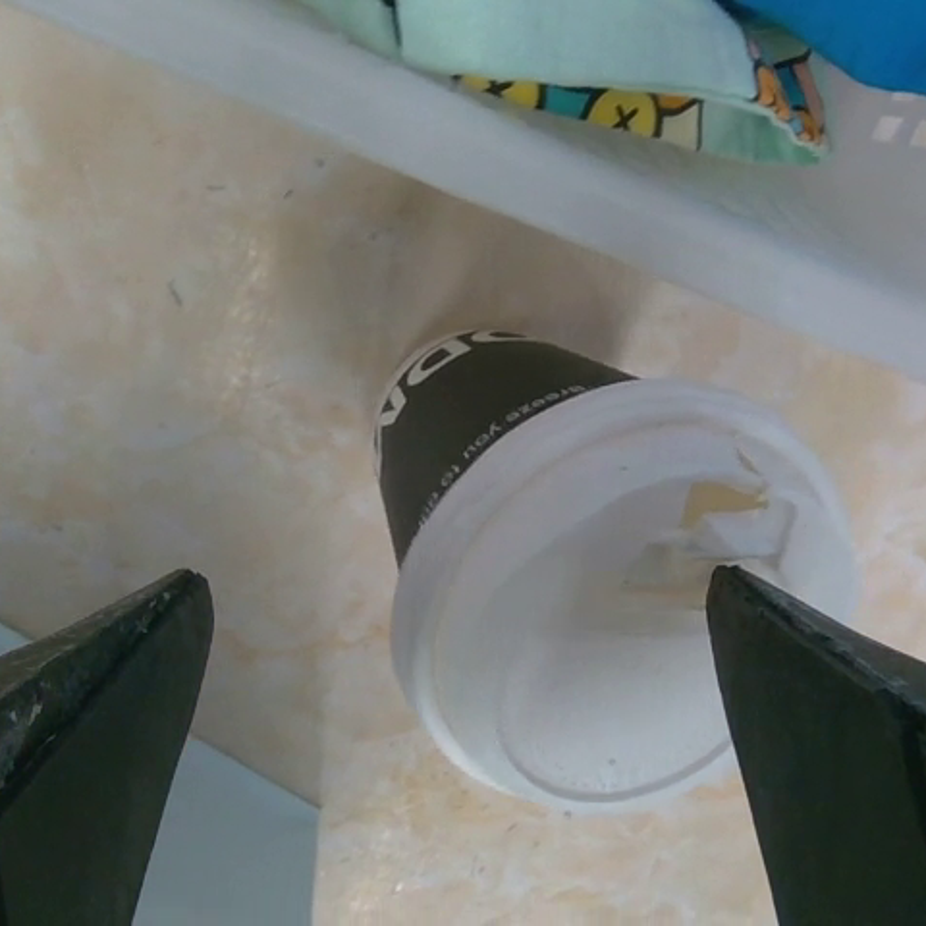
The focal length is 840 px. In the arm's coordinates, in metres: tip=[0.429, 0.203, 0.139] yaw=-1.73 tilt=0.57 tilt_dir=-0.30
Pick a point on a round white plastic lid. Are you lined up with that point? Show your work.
Round white plastic lid: at (658, 481)
Going straight down, the gripper lands at: (458, 583)
Error right in the image ~ 0.032 m
Error up in the image ~ 0.021 m
Image right, in the arm's axes = (cos(yaw), sin(yaw)) = (cos(-1.73), sin(-1.73)) = (-0.159, -0.987)
Image up, in the arm's axes = (-sin(yaw), cos(yaw)) = (0.987, -0.159)
Move = error right * image right + error up * image up = 0.032 * (-0.159, -0.987) + 0.021 * (0.987, -0.159) = (0.016, -0.035) m
Target = tip + move = (0.429, 0.203) + (0.016, -0.035) = (0.445, 0.168) m
Length of the move = sqrt(0.016**2 + (-0.035)**2) = 0.038 m
Lined up (within 0.02 m)? 0.038 >= 0.02, so no
